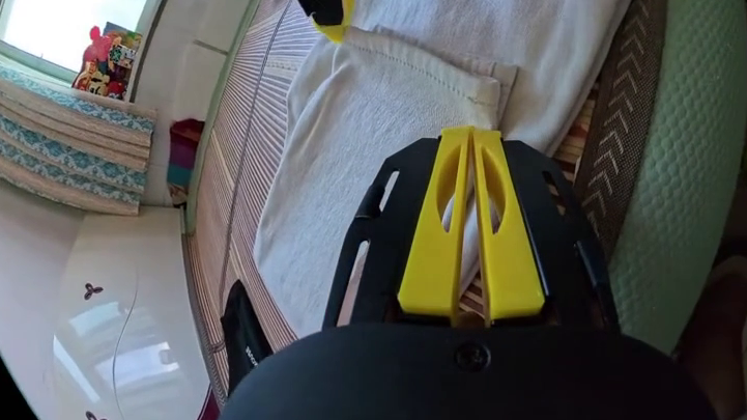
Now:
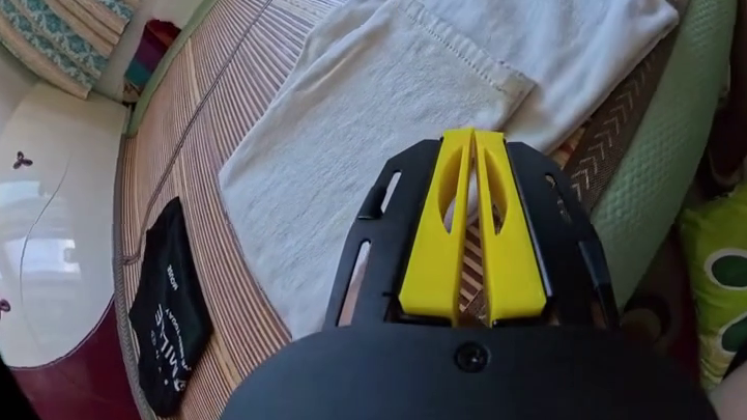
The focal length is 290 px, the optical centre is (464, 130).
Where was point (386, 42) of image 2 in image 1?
[356, 80]
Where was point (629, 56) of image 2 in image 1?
out of view
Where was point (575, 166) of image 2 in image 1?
[595, 151]
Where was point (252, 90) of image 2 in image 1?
[267, 164]
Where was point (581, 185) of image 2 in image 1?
[609, 171]
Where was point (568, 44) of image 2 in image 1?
[541, 5]
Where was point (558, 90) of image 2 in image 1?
[546, 65]
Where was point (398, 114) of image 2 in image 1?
[381, 153]
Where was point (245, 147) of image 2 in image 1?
[265, 226]
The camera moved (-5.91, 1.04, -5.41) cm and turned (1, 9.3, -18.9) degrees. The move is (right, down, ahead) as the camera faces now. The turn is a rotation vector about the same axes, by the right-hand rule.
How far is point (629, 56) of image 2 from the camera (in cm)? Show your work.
Match in image 1: out of view, so can't triangulate
Estimated depth ≈ 29.3 cm
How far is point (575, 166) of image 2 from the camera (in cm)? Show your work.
Match in image 1: (595, 151)
Lens distortion: too large to triangulate
Estimated depth ≈ 29.6 cm
